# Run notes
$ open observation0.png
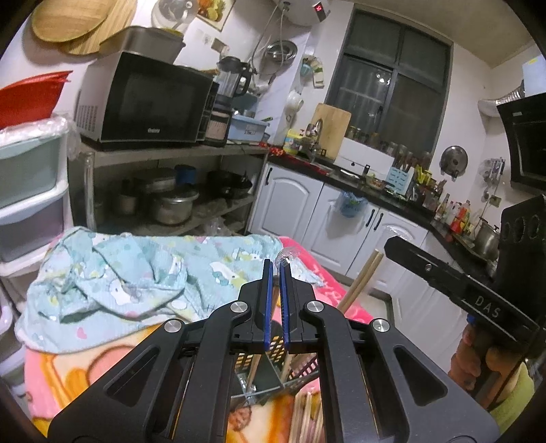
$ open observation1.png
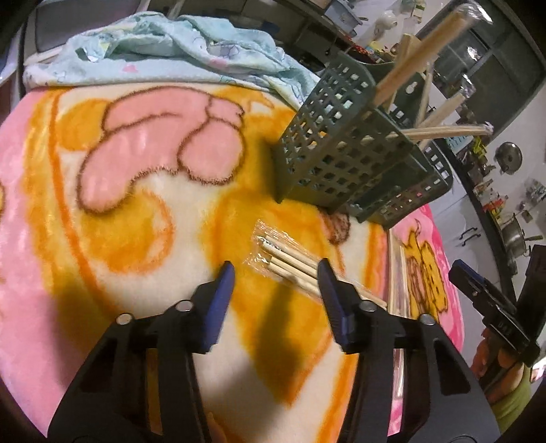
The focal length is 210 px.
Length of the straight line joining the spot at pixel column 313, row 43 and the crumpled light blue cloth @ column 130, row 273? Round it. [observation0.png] 2.11 metres
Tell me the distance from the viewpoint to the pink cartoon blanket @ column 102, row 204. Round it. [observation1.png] 0.10 metres
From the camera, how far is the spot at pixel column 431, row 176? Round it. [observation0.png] 1.44 metres
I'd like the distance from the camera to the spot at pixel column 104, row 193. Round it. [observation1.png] 0.10 metres
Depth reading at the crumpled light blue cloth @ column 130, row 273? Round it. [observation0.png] 0.34 metres
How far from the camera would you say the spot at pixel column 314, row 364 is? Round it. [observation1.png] 0.12 metres
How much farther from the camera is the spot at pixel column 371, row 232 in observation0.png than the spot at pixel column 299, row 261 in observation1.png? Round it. 1.15 metres
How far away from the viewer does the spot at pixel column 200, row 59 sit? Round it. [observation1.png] 0.21 metres
